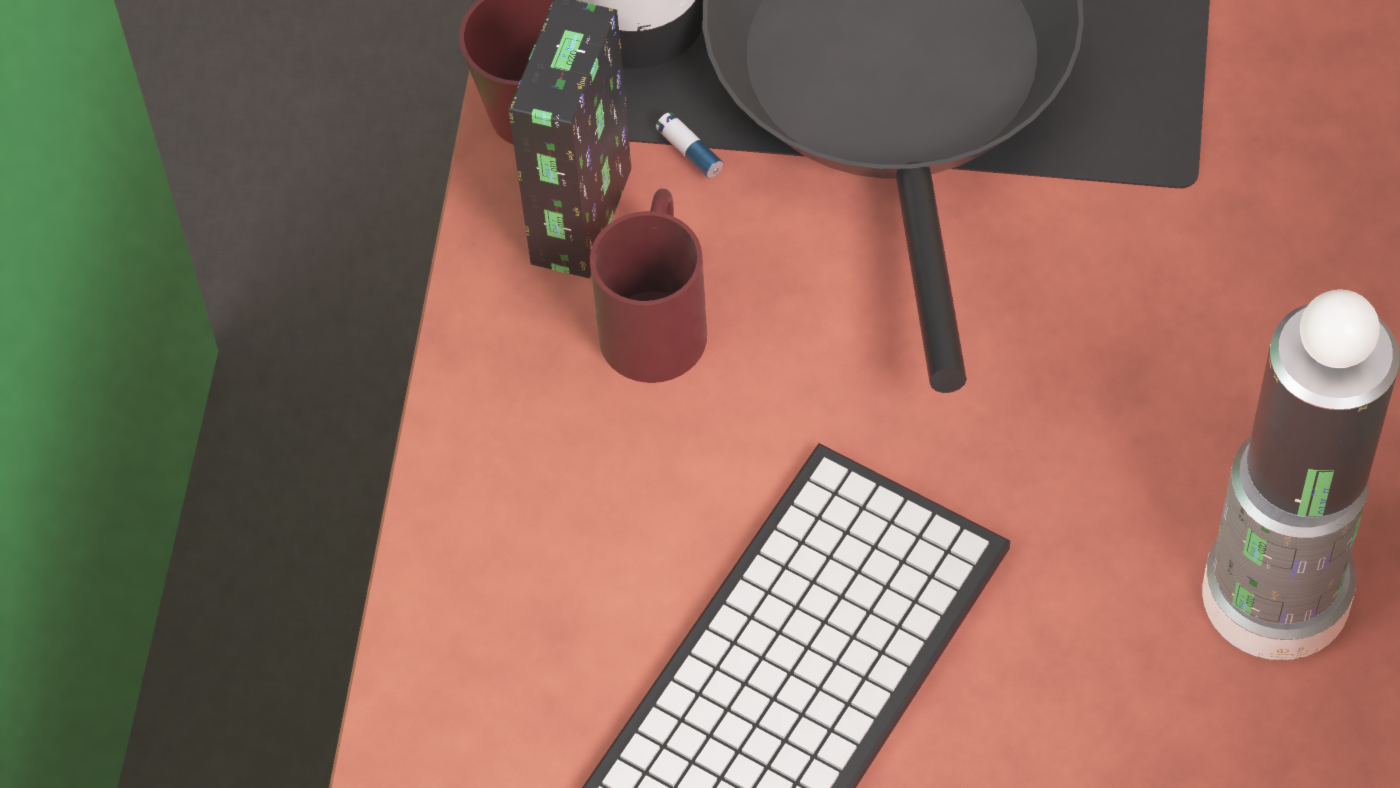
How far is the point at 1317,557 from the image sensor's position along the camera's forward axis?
1.840 metres

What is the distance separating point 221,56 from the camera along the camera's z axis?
3196 millimetres

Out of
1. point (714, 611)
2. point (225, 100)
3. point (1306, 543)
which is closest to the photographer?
point (1306, 543)

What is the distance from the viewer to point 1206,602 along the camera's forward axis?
76.56 inches

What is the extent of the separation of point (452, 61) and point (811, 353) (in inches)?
47.35

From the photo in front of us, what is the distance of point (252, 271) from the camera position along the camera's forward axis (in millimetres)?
3068

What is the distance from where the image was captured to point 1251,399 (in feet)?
6.652

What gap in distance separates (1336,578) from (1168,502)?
0.468 feet

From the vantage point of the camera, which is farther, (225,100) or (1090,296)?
(225,100)

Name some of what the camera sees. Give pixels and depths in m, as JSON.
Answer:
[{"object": "box", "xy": [571, 134], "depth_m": 1.957}, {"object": "ball", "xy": [1339, 328], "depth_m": 1.695}]

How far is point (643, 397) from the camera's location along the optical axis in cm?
204.3

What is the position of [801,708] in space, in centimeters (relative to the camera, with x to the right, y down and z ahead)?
(5.7, 17.8, 191.4)

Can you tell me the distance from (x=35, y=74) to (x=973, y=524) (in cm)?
82.3

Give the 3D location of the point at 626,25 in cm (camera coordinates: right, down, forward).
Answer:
(-4.6, -23.2, 212.9)

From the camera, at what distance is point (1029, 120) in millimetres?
2081

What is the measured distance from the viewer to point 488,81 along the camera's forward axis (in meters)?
2.072

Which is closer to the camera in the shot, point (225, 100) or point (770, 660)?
point (770, 660)

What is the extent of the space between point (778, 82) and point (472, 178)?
20.5 centimetres
